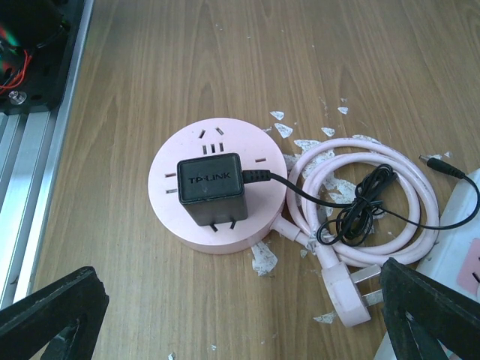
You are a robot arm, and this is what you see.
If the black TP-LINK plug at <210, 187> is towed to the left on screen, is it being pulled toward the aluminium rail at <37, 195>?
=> Yes
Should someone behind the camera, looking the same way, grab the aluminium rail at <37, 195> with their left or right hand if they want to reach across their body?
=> Right
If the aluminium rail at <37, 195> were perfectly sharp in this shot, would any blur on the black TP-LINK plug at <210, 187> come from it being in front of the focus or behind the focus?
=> In front of the focus
